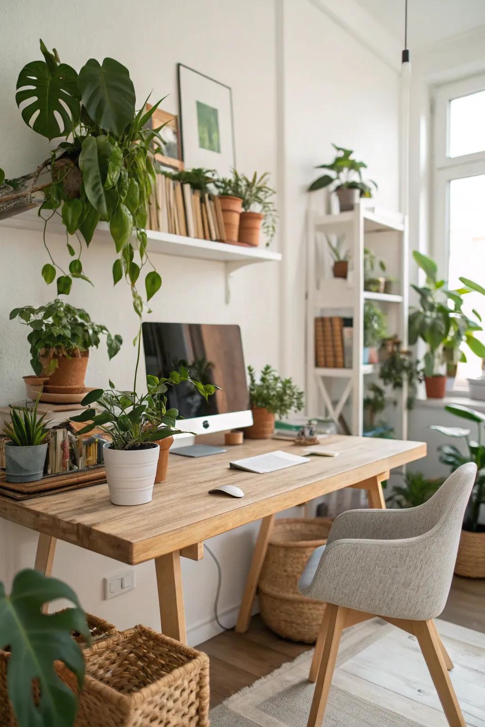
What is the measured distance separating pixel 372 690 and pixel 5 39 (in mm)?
2369

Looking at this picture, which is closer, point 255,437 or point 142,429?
point 142,429

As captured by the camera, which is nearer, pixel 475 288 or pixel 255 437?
pixel 255 437

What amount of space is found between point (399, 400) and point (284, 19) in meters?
2.08

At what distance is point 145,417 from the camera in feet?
5.08

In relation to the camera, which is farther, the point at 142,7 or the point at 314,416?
the point at 314,416

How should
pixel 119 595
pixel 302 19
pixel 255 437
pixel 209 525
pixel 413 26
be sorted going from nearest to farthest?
1. pixel 209 525
2. pixel 119 595
3. pixel 255 437
4. pixel 302 19
5. pixel 413 26

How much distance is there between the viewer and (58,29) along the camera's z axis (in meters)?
1.92

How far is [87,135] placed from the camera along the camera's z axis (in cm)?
164

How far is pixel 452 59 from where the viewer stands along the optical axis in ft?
12.0

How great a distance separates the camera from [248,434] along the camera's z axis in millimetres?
2475

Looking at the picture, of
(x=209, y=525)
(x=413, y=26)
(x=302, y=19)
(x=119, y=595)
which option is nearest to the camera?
(x=209, y=525)

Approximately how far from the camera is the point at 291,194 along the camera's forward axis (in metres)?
2.91

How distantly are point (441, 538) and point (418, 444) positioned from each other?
2.60ft

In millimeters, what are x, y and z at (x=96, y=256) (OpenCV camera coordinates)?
(-496, -364, 2055)

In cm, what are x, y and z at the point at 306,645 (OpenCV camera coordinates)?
(25, 111, 237)

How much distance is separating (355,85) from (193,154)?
149cm

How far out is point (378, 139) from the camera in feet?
11.9

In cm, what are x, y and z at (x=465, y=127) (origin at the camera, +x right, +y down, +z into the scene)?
(142, -150, 385)

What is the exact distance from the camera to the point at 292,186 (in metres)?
2.92

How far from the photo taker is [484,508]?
11.0 ft

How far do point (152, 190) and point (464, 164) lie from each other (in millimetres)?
2680

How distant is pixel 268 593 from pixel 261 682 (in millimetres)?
372
